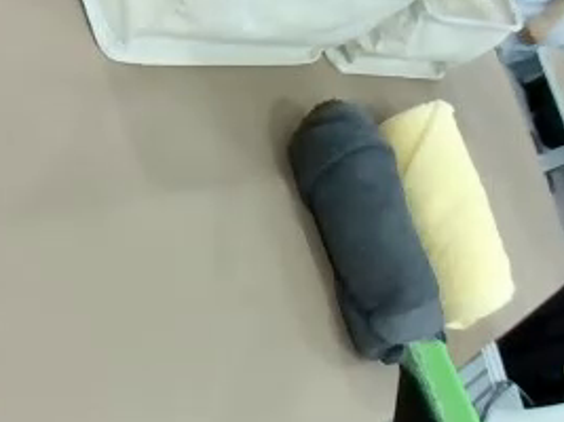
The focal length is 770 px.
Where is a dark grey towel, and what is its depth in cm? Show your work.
Pixel: (341, 157)
Edges: (324, 244), (408, 216)
Size in the image = sqrt((408 - 324)**2 + (244 - 216)**2) = 89 px
Actual size ~ 6.9 cm
Distance = focal length * actual size / size in the image = 770 * 6.9 / 89 = 59.7 cm
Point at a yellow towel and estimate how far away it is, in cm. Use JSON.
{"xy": [444, 193], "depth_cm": 69.2}
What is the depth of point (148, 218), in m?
0.48
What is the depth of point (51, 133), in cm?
45.2
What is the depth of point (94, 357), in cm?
41.3
